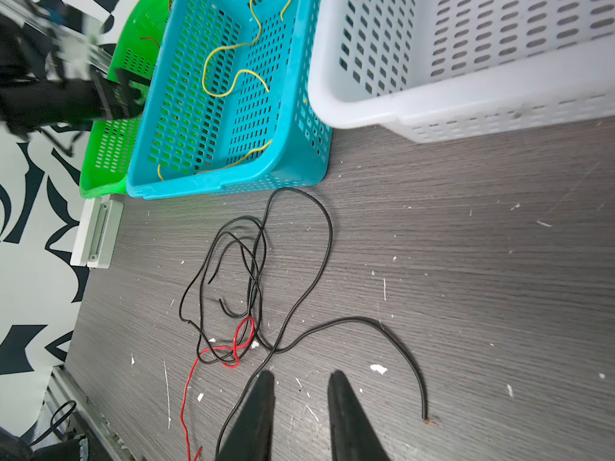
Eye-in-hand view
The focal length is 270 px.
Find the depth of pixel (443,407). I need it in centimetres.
18 centimetres or so.
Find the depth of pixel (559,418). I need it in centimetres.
15 centimetres from the camera.
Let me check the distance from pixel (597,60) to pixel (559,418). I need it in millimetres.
My estimate is 165 millimetres.
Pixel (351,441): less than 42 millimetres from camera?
No
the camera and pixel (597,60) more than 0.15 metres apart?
No
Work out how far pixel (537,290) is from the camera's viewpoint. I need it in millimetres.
It's 164 millimetres away.
